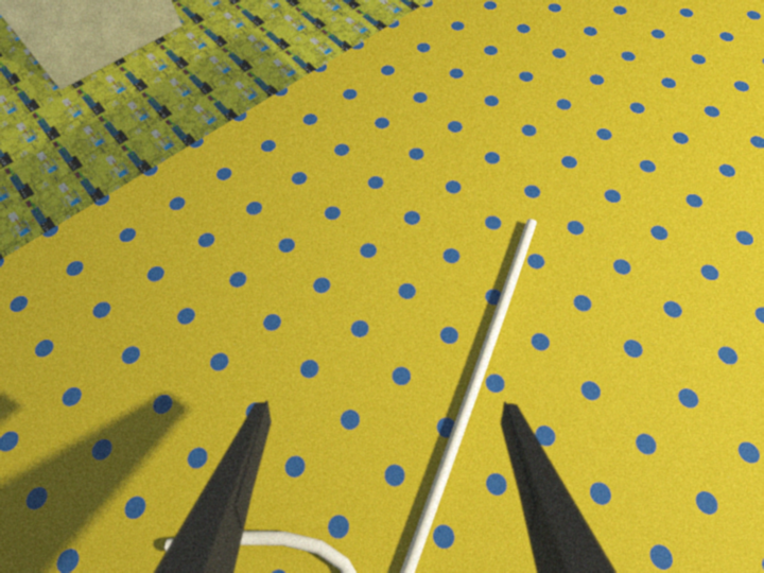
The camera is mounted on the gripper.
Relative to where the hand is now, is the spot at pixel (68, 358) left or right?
left
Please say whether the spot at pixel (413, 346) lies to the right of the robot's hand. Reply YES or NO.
YES
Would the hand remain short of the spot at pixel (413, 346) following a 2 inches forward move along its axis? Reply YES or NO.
YES
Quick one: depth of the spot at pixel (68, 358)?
10.4 inches
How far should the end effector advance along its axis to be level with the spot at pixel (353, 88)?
10.1 inches
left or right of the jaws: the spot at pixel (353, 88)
left
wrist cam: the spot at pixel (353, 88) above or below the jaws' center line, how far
up 2.1 inches
